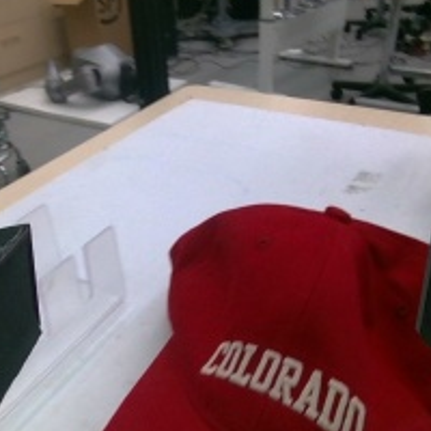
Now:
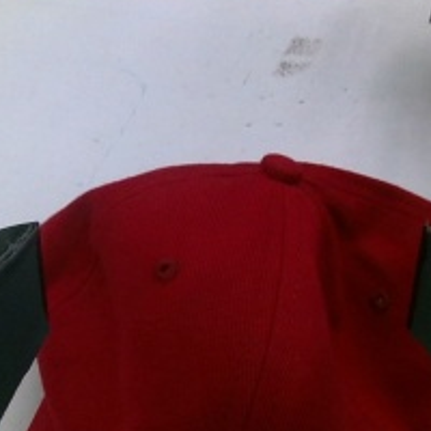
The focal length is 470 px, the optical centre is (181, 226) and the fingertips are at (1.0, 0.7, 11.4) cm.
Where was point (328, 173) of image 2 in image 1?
[370, 227]
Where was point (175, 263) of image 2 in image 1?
[269, 241]
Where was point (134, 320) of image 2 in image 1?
[241, 267]
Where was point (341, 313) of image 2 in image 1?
[374, 314]
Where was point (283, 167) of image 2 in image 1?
[338, 213]
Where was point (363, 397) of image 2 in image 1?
[385, 368]
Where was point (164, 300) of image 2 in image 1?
[260, 257]
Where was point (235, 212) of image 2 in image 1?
[306, 226]
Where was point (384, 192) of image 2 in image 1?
[409, 242]
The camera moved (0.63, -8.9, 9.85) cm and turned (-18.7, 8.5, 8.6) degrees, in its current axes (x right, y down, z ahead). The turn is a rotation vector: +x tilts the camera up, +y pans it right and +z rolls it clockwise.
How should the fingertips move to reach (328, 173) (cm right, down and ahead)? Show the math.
Match in image 1: (370, 227)
Lens distortion: small
Corrected for the turn = (370, 227) rotated by (18.7, -8.5, -8.6) degrees = (288, 48)
Shift in y = 48 - 173 = -125 px
Pixels from centre = 48 - 226 = -178 px
Depth = (focal length * move down - pixels from centre * move ahead) / shift = (470 * (-8.9) - (-178) * 9.85) / (-125) = (-4183 - (-1753.3)) / (-125) = -2429.7 / (-125) = 19.4 cm
Right of the camera = (x - centre x) * depth / focal length = (328 - 181) * 19.4 / 470 = 6.1 cm
Down from the camera = (y - centre y) * depth / focal length = (173 - 226) * 19.4 / 470 = -2.2 cm
Offset = (right, down, depth) - fingertips = (6.1, -2.2, 19.4) - (1.0, 0.7, 11.4) = (5.1, -2.9, 8.0) cm
Would closing now pinch that exact spot? no
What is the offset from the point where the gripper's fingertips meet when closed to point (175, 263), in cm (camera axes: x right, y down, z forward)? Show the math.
Match in image 1: (269, 241)
Lens distortion: small
Corrected for the turn = (269, 241) rotated by (18.7, -8.5, -8.6) degrees = (190, 76)
Shift in y = 76 - 263 = -187 px
Pixels from centre = 76 - 226 = -150 px
Depth = (focal length * move down - pixels from centre * move ahead) / shift = (470 * (-8.9) - (-150) * 9.85) / (-187) = (-4183 - (-1477.5)) / (-187) = -2705.5 / (-187) = 14.5 cm
Right of the camera = (x - centre x) * depth / focal length = (175 - 181) * 14.5 / 470 = -0.2 cm
Down from the camera = (y - centre y) * depth / focal length = (263 - 226) * 14.5 / 470 = 1.1 cm
Offset = (right, down, depth) - fingertips = (-0.2, 1.1, 14.5) - (1.0, 0.7, 11.4) = (-1.2, 0.4, 3.1) cm
Would closing now pinch that exact spot? no
